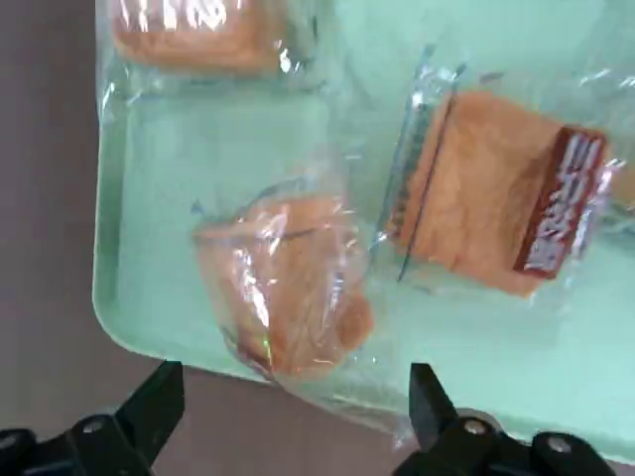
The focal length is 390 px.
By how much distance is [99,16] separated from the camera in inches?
8.40

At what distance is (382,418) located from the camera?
242 millimetres

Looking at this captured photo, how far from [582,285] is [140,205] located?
10.26 inches

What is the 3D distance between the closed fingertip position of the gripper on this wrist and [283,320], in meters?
0.044

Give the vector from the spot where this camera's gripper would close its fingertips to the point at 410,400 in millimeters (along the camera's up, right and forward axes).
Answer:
(-6, 41, -18)

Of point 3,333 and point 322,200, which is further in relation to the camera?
point 3,333

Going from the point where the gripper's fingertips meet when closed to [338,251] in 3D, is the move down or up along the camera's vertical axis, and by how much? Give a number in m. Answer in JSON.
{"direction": "up", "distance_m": 0.046}

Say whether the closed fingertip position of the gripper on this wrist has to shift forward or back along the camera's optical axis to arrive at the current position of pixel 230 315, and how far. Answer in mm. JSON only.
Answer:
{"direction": "forward", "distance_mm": 46}

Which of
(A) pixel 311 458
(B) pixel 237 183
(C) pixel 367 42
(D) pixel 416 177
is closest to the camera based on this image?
(D) pixel 416 177

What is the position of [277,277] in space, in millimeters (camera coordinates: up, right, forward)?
(-17, -21, 195)

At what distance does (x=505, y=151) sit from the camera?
158mm

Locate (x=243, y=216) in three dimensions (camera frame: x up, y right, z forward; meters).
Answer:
(0.015, -0.043, 0.220)

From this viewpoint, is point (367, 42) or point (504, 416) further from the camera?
point (504, 416)

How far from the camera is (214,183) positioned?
0.225 m

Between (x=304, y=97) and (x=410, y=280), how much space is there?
11.9 cm

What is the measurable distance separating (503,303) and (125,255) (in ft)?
0.754

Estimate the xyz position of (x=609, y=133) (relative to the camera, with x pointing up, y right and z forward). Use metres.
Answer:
(0.057, 0.150, 0.197)

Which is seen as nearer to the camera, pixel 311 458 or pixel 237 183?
pixel 237 183

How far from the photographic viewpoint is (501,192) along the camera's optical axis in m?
0.161

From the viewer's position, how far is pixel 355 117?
8.25 inches

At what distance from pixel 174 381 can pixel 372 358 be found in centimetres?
13.5

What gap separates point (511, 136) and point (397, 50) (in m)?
0.082

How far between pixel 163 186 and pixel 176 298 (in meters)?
0.070

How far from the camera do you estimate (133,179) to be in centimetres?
22.9

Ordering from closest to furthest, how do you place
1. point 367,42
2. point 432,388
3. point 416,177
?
point 432,388 < point 416,177 < point 367,42

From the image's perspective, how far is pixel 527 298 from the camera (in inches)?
8.57

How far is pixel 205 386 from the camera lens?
0.829ft
